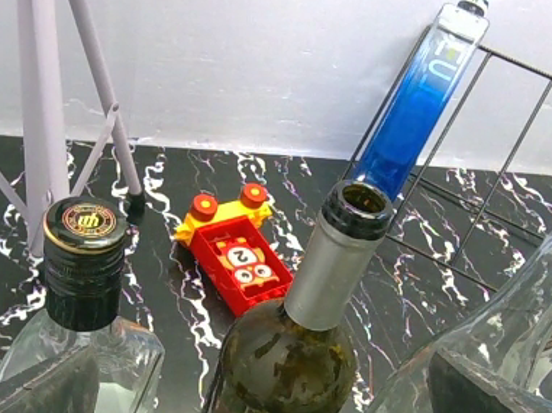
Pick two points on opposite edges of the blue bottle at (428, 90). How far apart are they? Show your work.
Real size ~ 6.1 cm
Opposite edges: (404, 77), (448, 101)
Size in the image = sqrt((448 - 404)**2 + (101 - 77)**2) = 50 px
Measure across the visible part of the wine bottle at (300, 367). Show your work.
Real size ~ 6.9 cm
Opposite edges: (224, 344), (351, 383)
Size in the image = sqrt((351 - 224)**2 + (383 - 344)**2) = 133 px
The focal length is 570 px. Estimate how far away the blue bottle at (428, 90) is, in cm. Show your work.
Distance = focal length * real size / size in the image = 570 * 6.1 / 50 = 69.5 cm
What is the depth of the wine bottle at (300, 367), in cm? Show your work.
Distance = focal length * real size / size in the image = 570 * 6.9 / 133 = 29.6 cm
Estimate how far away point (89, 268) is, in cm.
20.5
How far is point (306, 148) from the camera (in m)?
0.811
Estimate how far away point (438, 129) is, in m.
0.849
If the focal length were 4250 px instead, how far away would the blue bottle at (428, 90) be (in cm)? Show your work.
Distance = focal length * real size / size in the image = 4250 * 6.1 / 50 = 518.5 cm
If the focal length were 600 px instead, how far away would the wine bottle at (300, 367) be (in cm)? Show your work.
Distance = focal length * real size / size in the image = 600 * 6.9 / 133 = 31.1 cm
